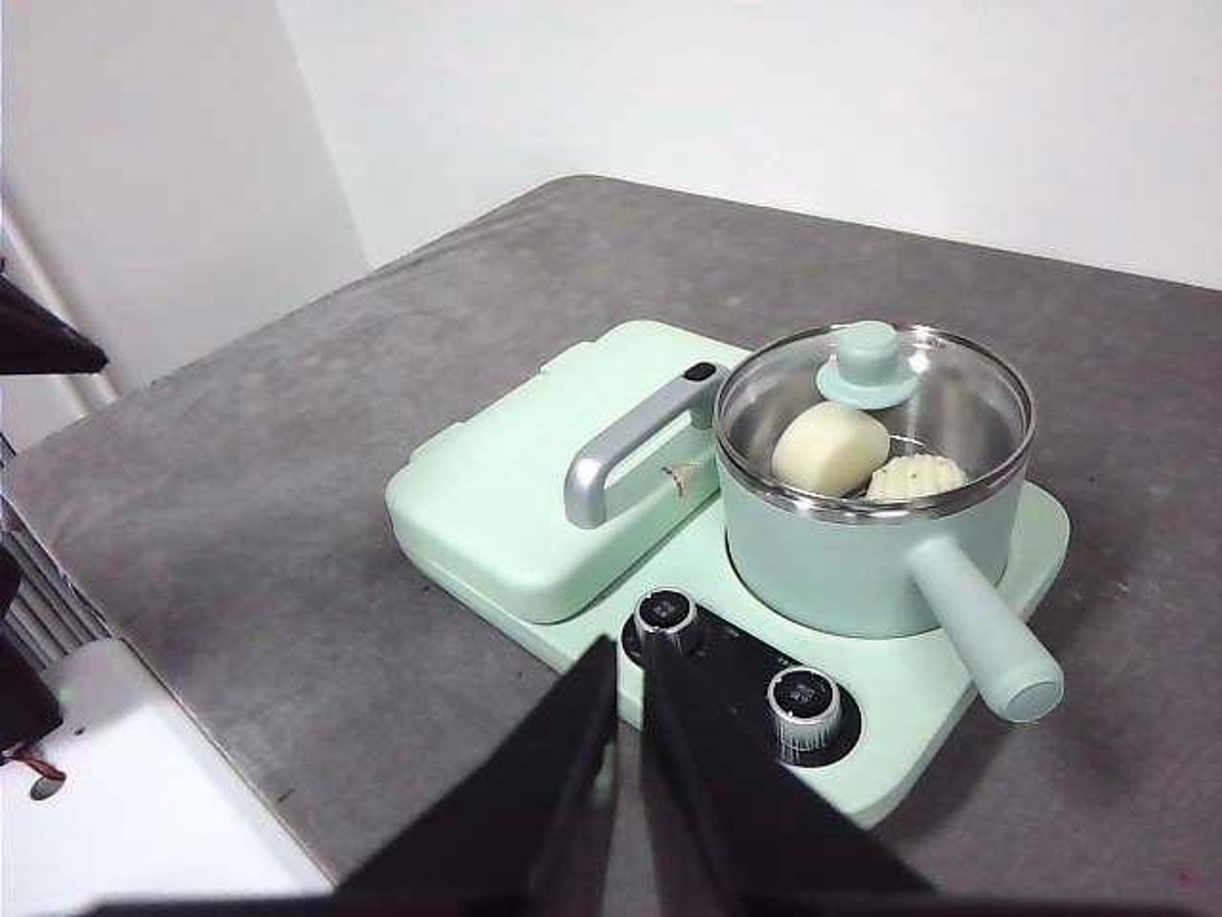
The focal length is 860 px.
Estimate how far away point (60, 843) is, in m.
0.476
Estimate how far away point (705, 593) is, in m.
0.476
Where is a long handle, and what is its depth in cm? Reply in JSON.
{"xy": [1016, 673], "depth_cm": 33.6}
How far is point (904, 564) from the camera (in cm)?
40.0
